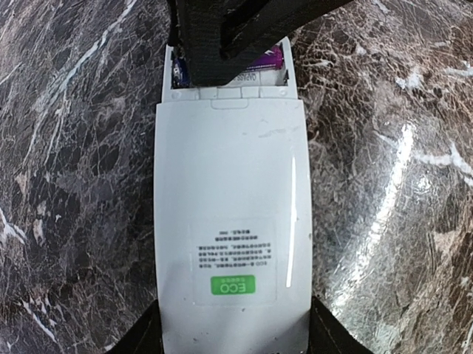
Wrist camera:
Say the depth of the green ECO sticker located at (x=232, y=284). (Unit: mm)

79 millimetres.

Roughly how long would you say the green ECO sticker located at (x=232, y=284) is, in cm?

1.5 centimetres.

